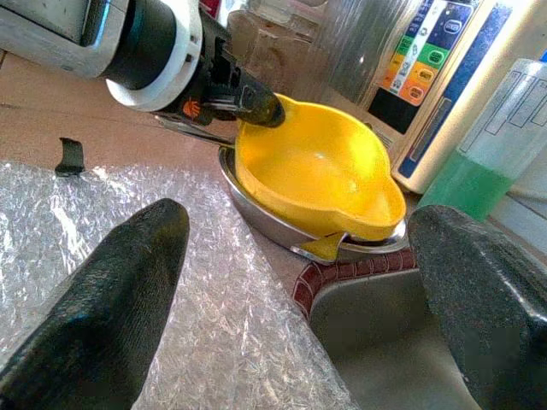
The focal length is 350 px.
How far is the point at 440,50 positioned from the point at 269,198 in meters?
0.273

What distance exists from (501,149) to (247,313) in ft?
0.908

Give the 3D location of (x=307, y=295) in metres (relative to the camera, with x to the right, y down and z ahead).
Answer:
(0.022, 0.061, 0.216)

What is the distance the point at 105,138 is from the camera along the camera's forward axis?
0.932 feet

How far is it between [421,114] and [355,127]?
0.429 feet

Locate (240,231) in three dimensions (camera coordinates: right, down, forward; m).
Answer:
(-0.019, 0.021, 0.209)

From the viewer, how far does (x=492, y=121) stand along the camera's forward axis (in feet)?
1.006

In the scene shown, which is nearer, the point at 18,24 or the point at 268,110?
the point at 18,24

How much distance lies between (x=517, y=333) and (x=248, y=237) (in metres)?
0.157

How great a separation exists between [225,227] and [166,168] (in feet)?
0.234

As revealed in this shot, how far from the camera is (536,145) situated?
29.7 centimetres

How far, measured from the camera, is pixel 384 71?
408mm

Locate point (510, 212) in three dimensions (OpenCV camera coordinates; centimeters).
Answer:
(31.8, 2.0, 45.6)

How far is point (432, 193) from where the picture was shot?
0.354 meters

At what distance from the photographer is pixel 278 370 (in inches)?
5.33

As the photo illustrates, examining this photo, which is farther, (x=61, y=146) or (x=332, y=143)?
(x=332, y=143)

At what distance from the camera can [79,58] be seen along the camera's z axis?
145mm

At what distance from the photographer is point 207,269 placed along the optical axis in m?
0.171

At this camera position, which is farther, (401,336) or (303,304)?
(401,336)

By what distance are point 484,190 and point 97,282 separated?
13.61 inches

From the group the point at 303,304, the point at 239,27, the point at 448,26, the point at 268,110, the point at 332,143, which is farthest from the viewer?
the point at 239,27

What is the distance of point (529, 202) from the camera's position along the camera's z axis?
1.445 ft

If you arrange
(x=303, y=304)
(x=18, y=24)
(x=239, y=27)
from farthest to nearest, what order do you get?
(x=239, y=27) > (x=303, y=304) > (x=18, y=24)
